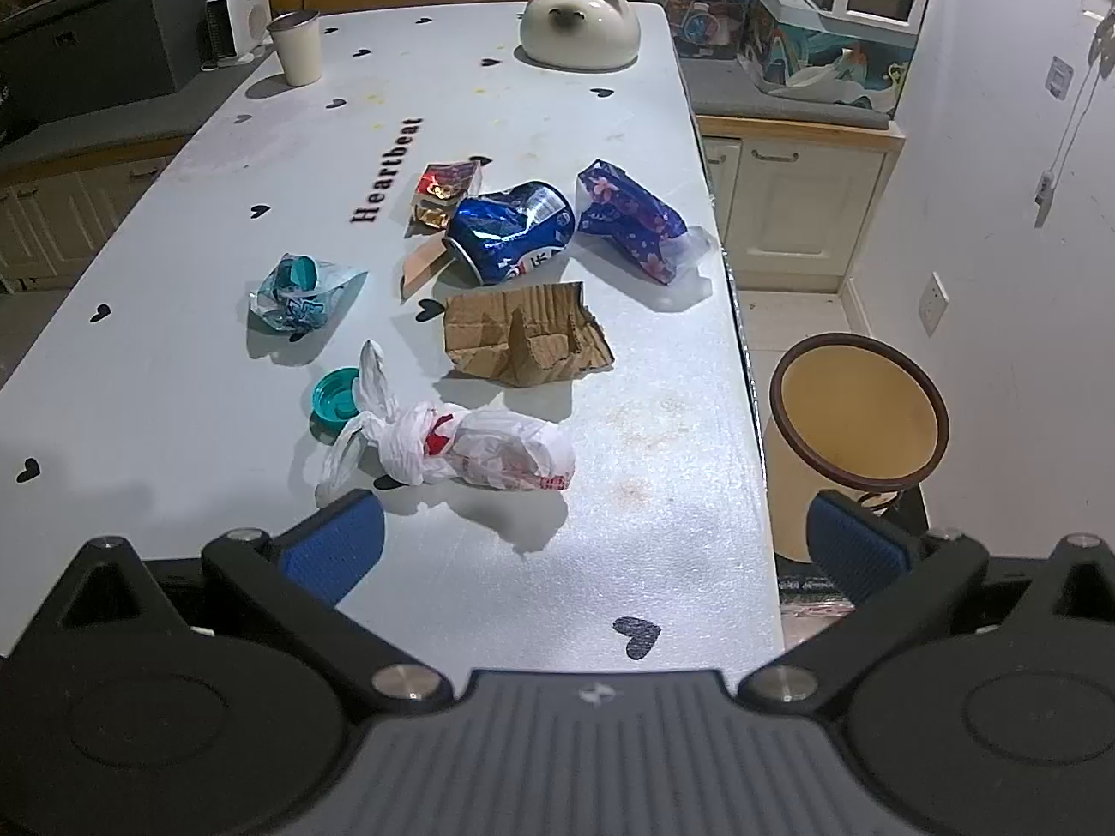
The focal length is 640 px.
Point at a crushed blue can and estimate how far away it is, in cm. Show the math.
Position in the image: (503, 234)
Edges: (450, 251), (571, 208)
Apparent span = √((571 − 450)² + (251 − 208)²) = 128 px
Actual span ≈ 11.1 cm
Distance from the camera = focal length × actual span / apparent span = 640 × 11.1 / 128 = 55.5 cm
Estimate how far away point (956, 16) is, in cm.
96.9
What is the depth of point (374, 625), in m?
0.341
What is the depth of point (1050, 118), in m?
0.744
